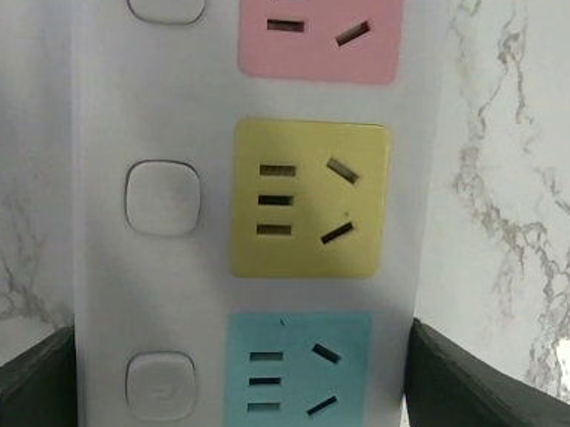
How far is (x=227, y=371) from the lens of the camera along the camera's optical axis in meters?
0.123

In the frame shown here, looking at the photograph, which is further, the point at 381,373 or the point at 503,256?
the point at 503,256

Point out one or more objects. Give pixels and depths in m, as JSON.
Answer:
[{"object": "long white power strip", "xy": [258, 206], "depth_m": 0.119}]

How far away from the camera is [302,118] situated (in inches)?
4.66

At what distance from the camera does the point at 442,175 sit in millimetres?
173

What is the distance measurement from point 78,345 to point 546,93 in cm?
14.8

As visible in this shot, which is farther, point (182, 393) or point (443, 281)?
point (443, 281)

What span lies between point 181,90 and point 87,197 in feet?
0.091

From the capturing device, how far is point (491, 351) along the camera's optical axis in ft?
0.617

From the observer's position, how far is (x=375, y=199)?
12.4 cm

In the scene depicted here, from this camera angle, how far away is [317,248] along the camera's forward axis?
12.3 cm

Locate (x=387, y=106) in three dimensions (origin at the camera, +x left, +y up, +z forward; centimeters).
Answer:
(-2.1, 2.1, 12.2)

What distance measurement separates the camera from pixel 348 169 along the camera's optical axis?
0.122 m

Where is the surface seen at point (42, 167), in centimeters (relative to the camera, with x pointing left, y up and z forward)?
(6.0, 1.1, 14.2)

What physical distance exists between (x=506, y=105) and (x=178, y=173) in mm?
107

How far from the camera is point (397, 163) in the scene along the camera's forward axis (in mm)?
125

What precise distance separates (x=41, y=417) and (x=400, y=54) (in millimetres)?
101
